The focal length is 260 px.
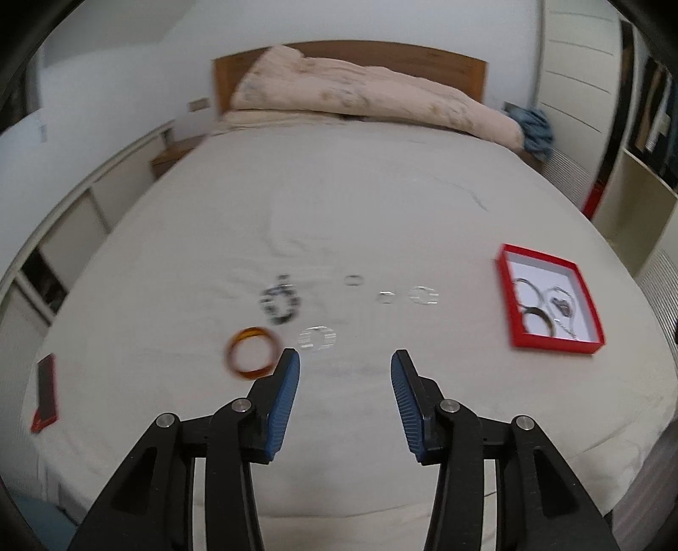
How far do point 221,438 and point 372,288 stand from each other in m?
0.351

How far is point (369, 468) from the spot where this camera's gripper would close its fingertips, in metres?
0.189

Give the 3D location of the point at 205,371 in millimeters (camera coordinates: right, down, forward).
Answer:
(-187, 110, 304)

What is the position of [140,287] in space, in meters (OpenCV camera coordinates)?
(-0.408, -0.004, 0.407)

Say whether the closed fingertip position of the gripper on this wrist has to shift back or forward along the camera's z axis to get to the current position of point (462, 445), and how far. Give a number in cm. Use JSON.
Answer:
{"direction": "back", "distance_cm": 7.2}

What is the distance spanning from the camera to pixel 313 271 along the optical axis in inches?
16.76

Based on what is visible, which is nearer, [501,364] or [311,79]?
[501,364]

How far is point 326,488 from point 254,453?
223mm

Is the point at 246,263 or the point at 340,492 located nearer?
the point at 340,492

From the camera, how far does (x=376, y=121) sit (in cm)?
114.9

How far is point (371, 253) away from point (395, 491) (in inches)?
14.50

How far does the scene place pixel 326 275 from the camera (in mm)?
417

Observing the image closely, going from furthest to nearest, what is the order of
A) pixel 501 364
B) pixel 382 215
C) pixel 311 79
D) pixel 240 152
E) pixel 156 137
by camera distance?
pixel 156 137, pixel 311 79, pixel 240 152, pixel 382 215, pixel 501 364

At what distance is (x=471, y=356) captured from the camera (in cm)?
31.8

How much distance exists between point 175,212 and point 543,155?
204.2 cm

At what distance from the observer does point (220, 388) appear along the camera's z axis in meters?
0.290

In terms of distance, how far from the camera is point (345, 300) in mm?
384

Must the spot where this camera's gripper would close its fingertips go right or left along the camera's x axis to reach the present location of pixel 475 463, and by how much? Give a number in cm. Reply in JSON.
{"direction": "right", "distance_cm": 3.5}

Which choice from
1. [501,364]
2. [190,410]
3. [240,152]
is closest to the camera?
[190,410]

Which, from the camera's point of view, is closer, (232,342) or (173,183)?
(232,342)

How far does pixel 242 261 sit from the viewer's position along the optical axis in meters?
0.444

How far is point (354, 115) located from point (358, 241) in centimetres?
108.7

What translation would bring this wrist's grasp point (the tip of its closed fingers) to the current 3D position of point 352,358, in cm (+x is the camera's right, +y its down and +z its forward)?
(1.0, 5.3, 19.3)

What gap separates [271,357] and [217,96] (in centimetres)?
186.1

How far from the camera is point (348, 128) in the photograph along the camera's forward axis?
3.426ft

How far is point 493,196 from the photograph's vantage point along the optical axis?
630 mm

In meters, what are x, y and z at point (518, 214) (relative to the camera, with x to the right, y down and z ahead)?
(0.471, -0.201, 0.572)
